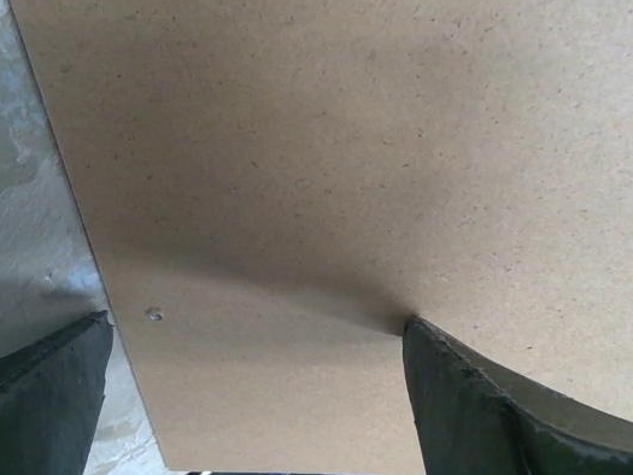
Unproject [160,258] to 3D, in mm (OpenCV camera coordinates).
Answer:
(-42, 6, 137)

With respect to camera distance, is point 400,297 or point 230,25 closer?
point 230,25

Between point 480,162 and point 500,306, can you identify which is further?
point 500,306

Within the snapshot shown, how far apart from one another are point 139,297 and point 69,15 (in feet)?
0.254

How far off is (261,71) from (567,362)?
0.452 feet

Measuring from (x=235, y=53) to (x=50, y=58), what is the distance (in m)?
0.037

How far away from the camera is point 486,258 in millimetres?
145

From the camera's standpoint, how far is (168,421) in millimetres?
192

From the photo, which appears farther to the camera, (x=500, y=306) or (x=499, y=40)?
(x=500, y=306)

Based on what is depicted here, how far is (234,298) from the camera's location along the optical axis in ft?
0.489

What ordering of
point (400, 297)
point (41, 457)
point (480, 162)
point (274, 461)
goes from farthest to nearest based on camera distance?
point (274, 461), point (400, 297), point (480, 162), point (41, 457)

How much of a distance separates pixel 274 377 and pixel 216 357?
2.2cm

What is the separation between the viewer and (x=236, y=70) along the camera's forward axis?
0.358 feet

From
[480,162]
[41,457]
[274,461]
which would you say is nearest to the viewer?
[41,457]

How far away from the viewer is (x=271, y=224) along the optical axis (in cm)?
13.3

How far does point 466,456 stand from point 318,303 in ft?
0.208

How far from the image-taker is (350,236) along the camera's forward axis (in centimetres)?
13.7

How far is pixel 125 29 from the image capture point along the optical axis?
0.329 ft

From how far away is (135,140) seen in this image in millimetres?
115

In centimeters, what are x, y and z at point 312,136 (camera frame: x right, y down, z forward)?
(-0.1, -2.3, 11.9)

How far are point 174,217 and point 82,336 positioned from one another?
36 millimetres

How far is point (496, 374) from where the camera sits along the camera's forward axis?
10.0 centimetres

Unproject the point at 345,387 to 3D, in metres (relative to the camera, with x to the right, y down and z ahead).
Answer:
(0.010, 0.052, 0.179)
